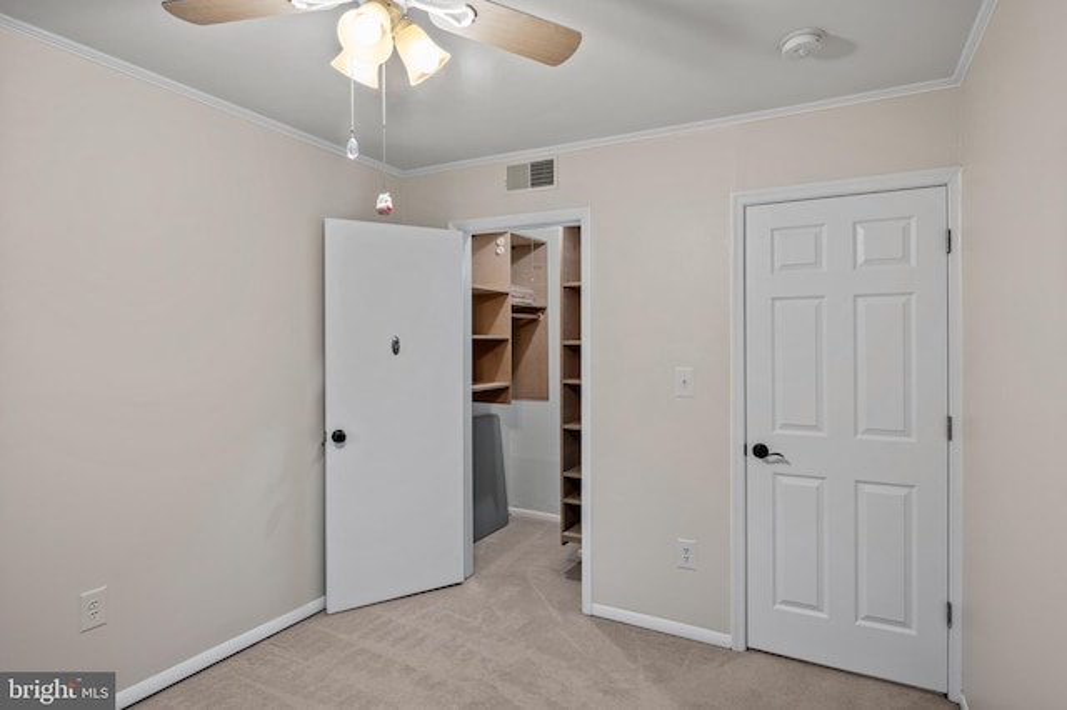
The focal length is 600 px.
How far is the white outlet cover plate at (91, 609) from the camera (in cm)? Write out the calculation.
Endpoints: (93, 588), (93, 630)
Physical size ≈ 14.9 cm
Size in the image = 630 - 588 = 42 px
Depth = focal length · physical size / size in the image = 600 · 14.9 / 42 = 212.9 cm
